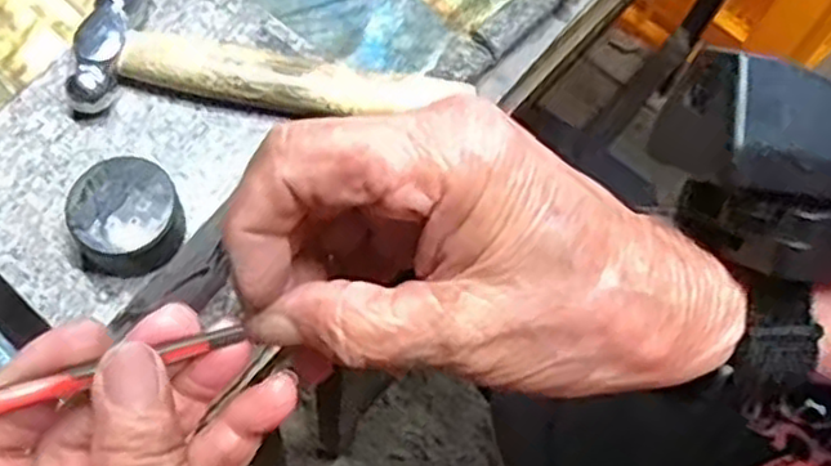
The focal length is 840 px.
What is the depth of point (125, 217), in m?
0.282
